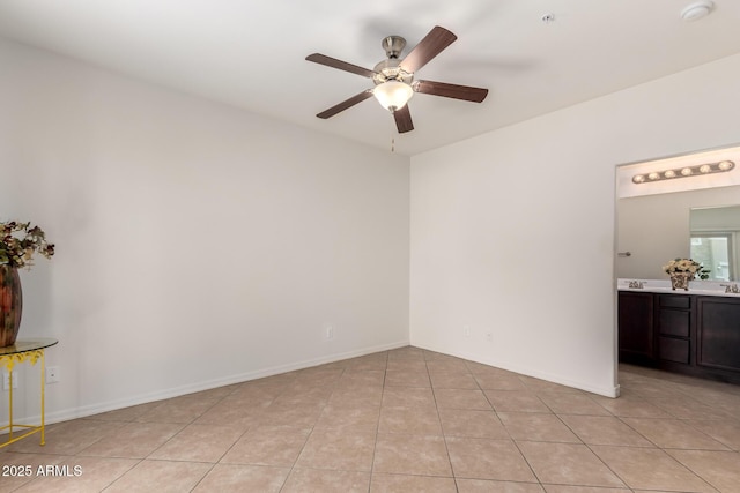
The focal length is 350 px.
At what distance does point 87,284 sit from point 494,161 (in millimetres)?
3795

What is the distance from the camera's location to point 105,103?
264 cm

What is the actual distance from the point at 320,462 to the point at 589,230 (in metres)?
2.81

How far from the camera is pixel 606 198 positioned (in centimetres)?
299

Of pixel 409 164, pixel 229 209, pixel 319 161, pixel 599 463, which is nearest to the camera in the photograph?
pixel 599 463

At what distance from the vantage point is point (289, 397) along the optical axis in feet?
9.43

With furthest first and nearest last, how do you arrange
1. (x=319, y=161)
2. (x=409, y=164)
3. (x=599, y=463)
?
(x=409, y=164) → (x=319, y=161) → (x=599, y=463)

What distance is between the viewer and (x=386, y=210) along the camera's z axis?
4461mm

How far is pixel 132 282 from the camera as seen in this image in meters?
2.71

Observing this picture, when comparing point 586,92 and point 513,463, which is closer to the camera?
point 513,463

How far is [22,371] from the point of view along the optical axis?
91.1 inches

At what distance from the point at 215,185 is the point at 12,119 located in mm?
1310

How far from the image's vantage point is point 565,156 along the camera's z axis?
324cm

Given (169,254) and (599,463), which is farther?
(169,254)

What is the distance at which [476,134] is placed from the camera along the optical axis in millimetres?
3916

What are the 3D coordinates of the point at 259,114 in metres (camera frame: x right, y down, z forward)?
(-1.07, -1.28, 3.41)

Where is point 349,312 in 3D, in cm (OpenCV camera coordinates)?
(-23, 76, 407)

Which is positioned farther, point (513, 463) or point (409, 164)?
point (409, 164)

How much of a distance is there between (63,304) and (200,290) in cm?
89

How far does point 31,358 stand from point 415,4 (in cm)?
297

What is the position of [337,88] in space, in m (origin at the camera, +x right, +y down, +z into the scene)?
(-0.27, -1.28, 2.85)

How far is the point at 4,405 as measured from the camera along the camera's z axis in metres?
2.27

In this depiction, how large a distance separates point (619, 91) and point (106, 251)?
423 cm
